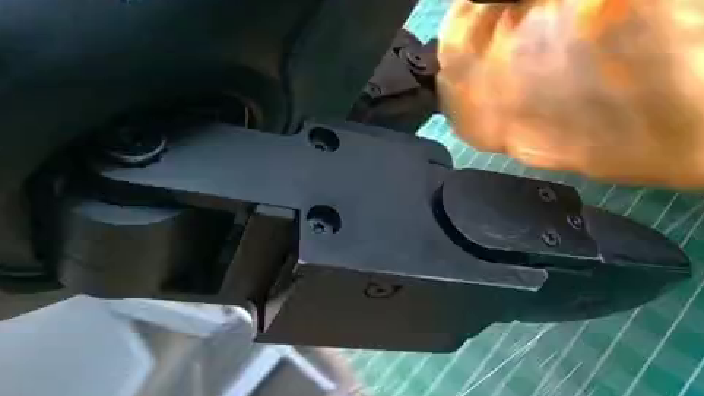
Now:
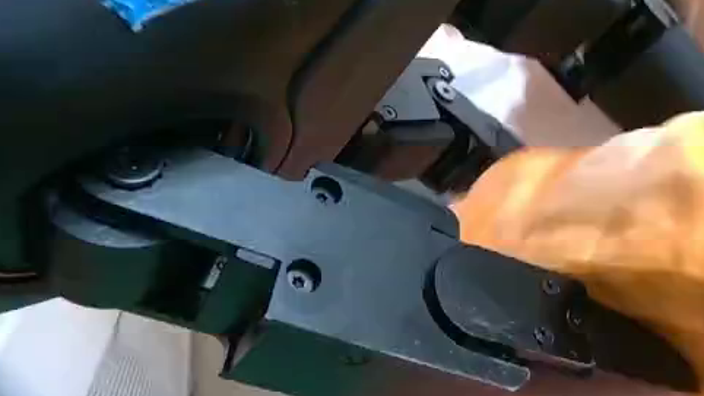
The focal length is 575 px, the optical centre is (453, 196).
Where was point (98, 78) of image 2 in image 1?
on the gripper
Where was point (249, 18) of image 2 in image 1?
on the gripper
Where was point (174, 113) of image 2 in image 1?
on the gripper
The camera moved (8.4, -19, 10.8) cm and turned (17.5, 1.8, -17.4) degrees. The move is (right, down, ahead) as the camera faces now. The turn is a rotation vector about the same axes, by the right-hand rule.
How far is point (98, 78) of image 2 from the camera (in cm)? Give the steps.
Match in image 1: it moves with the camera, so can't triangulate
Estimated depth: about 5.3 cm
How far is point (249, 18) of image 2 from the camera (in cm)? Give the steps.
Match in image 1: it moves with the camera, so can't triangulate
Estimated depth: about 5.8 cm
